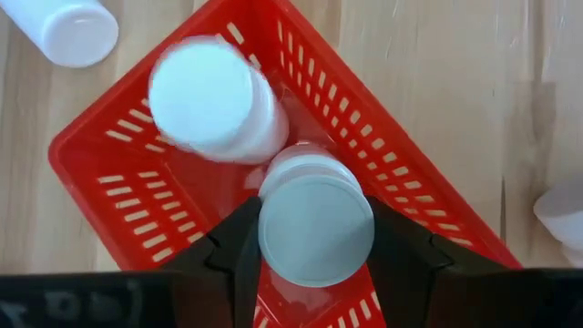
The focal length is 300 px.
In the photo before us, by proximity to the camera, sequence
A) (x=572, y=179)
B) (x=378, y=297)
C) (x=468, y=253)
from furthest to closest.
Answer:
(x=572, y=179), (x=378, y=297), (x=468, y=253)

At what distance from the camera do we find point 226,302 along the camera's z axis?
6.3 cm

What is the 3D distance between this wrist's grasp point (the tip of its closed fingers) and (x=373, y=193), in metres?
0.058

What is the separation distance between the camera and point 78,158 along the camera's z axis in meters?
0.123

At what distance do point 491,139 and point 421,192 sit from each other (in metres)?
0.069

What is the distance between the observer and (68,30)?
0.149 meters

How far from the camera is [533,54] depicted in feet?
0.493

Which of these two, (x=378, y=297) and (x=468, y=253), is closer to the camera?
(x=468, y=253)

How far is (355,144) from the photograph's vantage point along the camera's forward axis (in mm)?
136

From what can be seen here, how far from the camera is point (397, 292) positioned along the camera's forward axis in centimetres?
7.8

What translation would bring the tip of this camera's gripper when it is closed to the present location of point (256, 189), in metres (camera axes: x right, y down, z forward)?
(-0.029, -0.004, 0.054)

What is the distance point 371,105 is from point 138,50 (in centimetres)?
14.8

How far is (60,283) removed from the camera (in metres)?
0.035

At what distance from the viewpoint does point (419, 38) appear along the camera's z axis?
158 millimetres

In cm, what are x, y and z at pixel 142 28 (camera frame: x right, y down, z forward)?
(-8.9, -8.1, 17.8)

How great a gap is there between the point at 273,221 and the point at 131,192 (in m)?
0.086

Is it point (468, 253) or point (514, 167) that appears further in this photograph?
point (514, 167)

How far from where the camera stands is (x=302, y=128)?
0.521ft

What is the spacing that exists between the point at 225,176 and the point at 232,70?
3.24 inches

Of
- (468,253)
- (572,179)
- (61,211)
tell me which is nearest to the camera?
(468,253)

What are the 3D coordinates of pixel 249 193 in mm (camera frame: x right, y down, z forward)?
(-22, 17, 164)

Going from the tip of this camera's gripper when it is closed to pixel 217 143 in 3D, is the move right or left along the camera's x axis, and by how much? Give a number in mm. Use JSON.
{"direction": "left", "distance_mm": 34}

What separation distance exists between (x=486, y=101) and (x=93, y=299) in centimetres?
17.8

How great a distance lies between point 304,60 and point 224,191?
0.277ft

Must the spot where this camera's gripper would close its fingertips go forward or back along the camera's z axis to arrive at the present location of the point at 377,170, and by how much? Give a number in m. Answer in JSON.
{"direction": "forward", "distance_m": 0.027}

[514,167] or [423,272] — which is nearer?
[423,272]

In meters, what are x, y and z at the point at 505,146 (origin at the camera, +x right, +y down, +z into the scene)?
(0.110, -0.008, 0.150)
